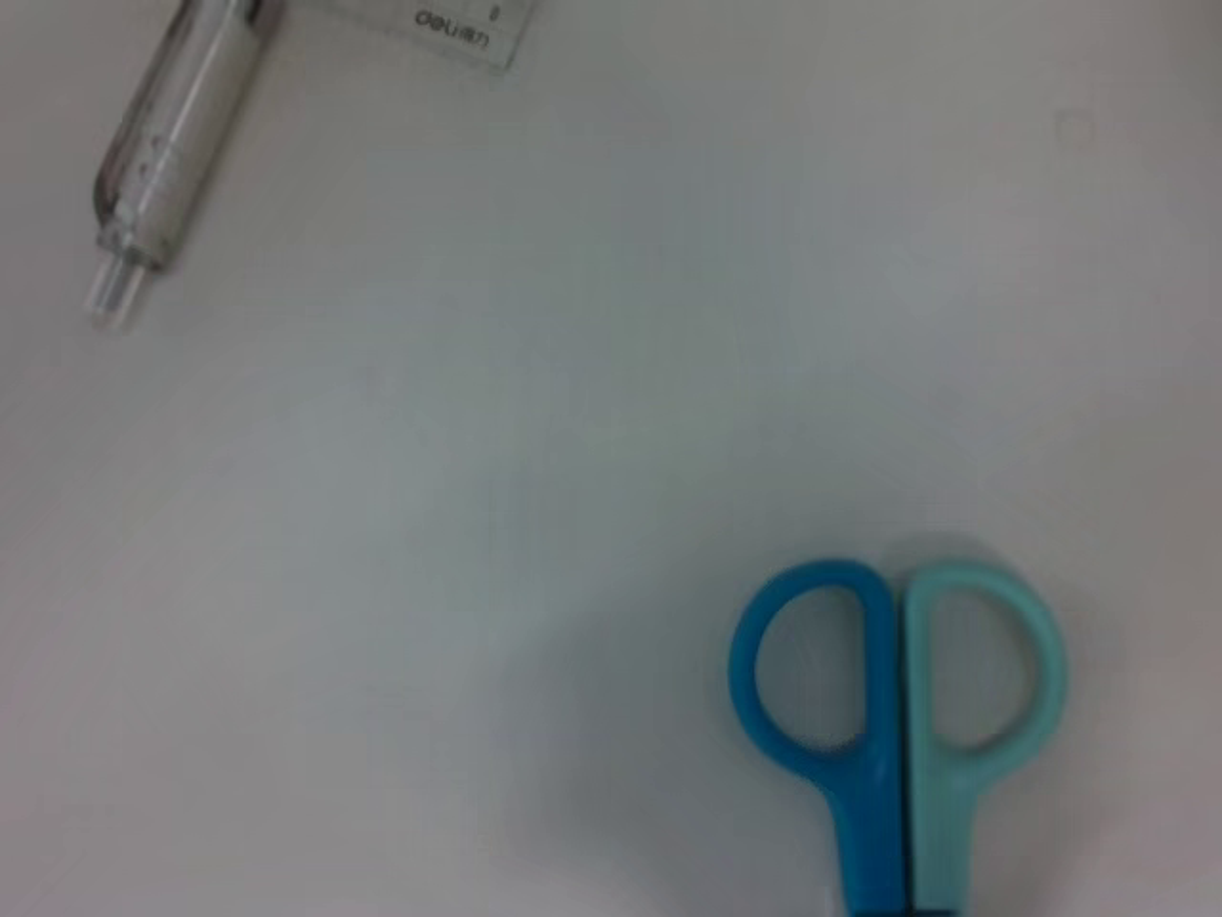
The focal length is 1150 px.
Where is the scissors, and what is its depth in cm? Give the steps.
Position in the image: (902, 788)
Opposite edges: (751, 738), (1047, 738)
Apparent size = 1047 − 751 = 296 px
Physical size ≈ 4.6 cm
Depth = focal length × physical size / apparent size = 1150 × 4.6 / 296 = 17.9 cm
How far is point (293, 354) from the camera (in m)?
0.19
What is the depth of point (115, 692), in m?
0.19
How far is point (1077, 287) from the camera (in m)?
0.19
